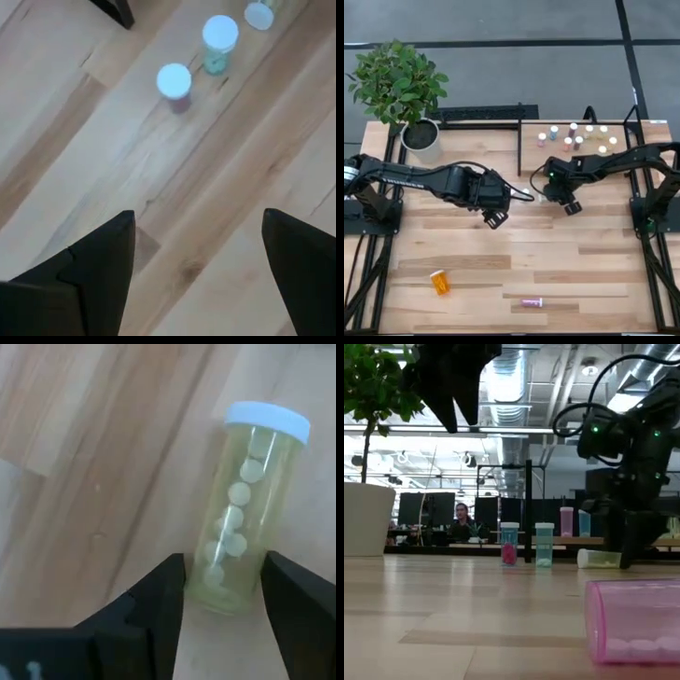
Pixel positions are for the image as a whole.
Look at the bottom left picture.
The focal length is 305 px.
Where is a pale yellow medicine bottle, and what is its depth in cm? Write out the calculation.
Pixel: (250, 503)
Edge pixels: (224, 613), (272, 404)
Apparent span = sqrt((272 - 224)**2 + (613 - 404)**2) = 214 px
Physical span ~ 6.8 cm
Distance = focal length * physical span / apparent span = 305 * 6.8 / 214 = 9.7 cm
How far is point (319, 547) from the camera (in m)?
0.11
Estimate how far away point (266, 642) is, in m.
0.11
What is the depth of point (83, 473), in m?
0.10
